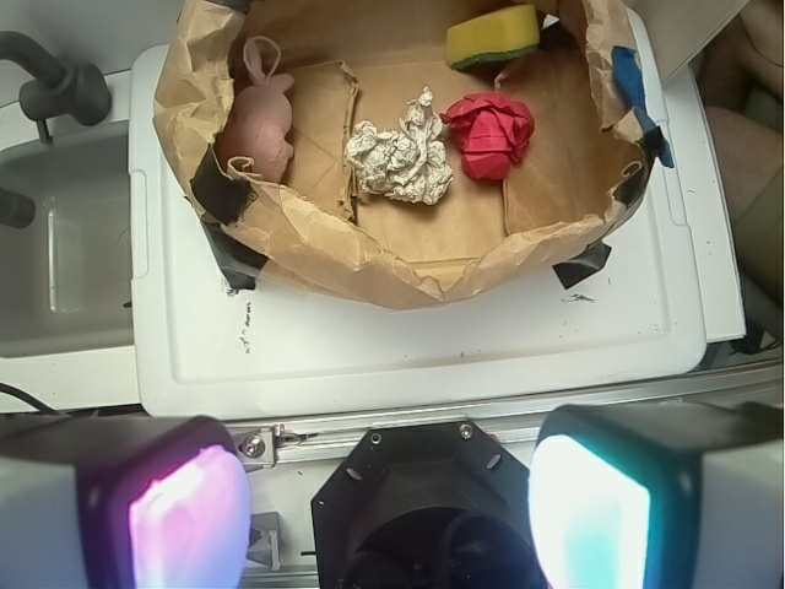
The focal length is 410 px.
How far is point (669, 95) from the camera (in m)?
0.295
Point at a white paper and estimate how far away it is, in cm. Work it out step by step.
Position in the image: (400, 156)
Opposite edges: (355, 175), (442, 140)
Apparent span = √((442 − 355)² + (175 − 140)²) = 94 px
Real span ≈ 6.1 cm
Distance from the camera = focal length × real span ÷ apparent span = 410 × 6.1 ÷ 94 = 26.6 cm
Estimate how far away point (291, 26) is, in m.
0.276
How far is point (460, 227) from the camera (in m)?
0.282
